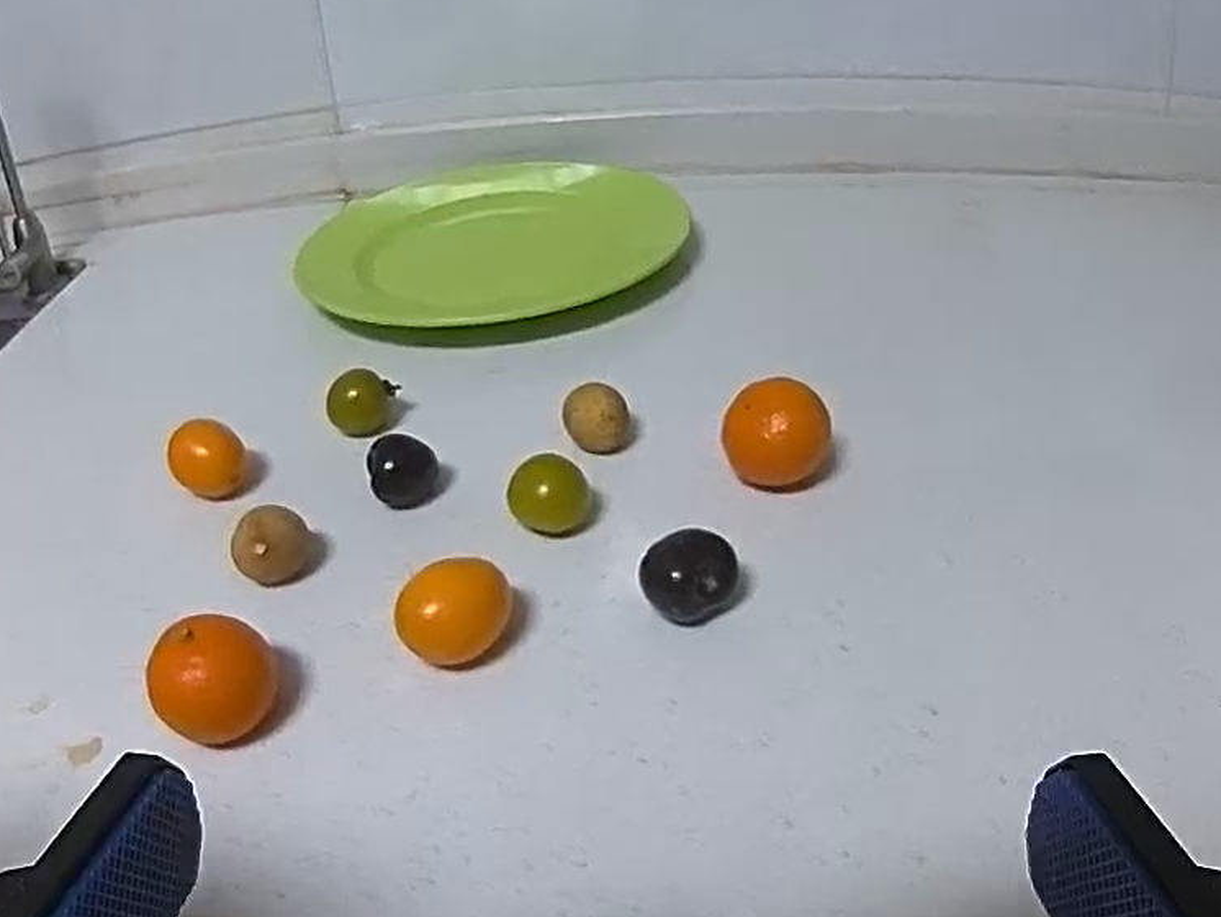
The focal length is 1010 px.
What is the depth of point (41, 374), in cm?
50.4
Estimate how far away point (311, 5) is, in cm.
61.4
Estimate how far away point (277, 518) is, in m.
0.34
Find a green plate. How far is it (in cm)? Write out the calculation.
Position in the image: (513, 238)
Opposite edges: (295, 278), (688, 212)
Size in the image = sqrt((688 - 295)**2 + (278 - 212)**2) = 399 px
Actual size ~ 22.0 cm
Distance = focal length * actual size / size in the image = 1010 * 22.0 / 399 = 55.7 cm
